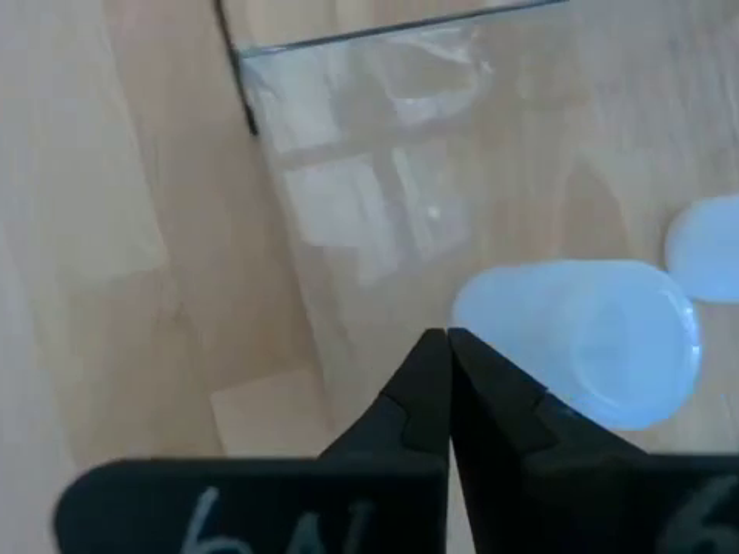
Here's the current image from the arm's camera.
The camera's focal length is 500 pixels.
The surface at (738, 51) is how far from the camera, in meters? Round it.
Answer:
about 0.16 m
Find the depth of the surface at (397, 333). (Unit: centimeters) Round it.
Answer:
about 14 cm
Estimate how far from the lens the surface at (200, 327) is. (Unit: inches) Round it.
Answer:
about 7 in
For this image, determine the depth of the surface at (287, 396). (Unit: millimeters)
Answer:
about 182 mm
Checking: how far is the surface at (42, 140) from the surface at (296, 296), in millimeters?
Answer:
about 100 mm
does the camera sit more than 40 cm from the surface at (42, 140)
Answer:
no
